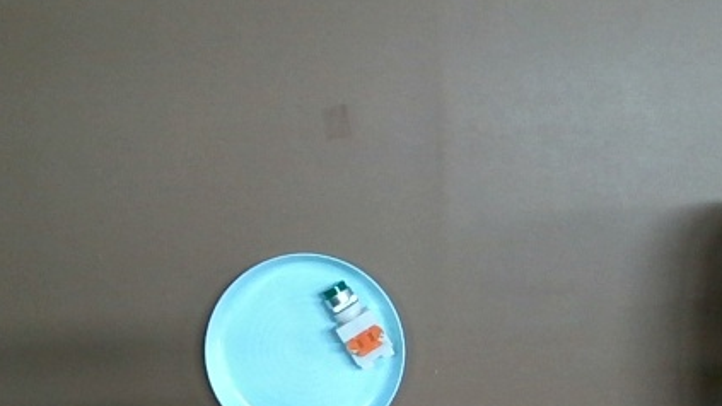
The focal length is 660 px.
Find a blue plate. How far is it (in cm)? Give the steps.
Position in the image: (285, 377)
Edge pixels: (205, 352), (403, 352)
Size in pixels = 403 - 205 = 198 px
Actual size: about 18.4 cm
Depth = focal length * actual size / size in pixels = 660 * 18.4 / 198 = 61.3 cm
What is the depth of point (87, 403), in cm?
62.8
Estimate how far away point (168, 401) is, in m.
0.629
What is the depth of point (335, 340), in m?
0.622
